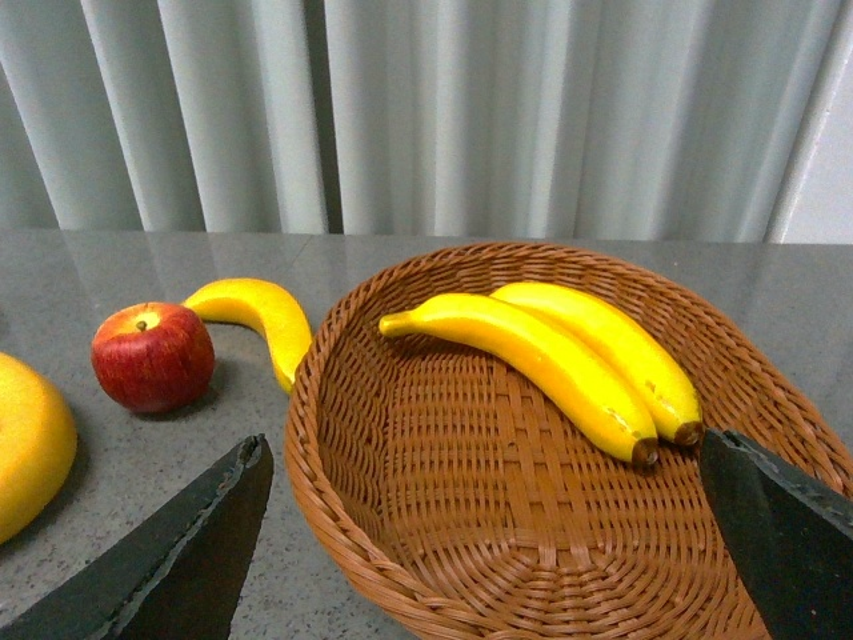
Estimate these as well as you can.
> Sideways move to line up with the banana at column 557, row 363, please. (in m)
right by 0.072
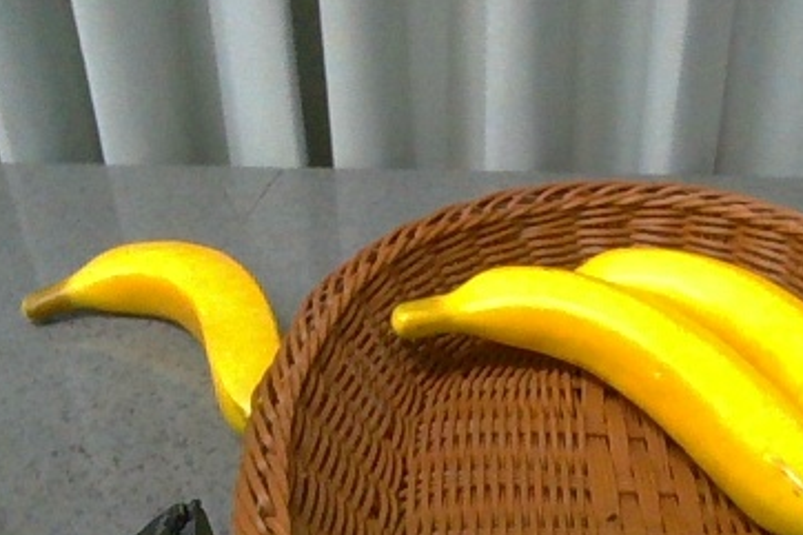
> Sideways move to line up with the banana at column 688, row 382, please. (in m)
right by 0.072
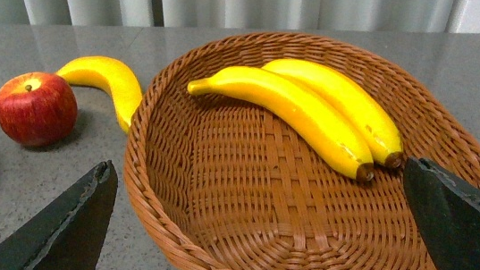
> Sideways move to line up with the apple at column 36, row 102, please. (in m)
left by 0.177
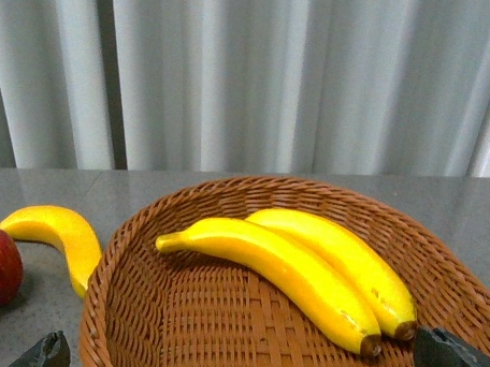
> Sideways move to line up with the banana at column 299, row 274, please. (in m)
right by 0.072
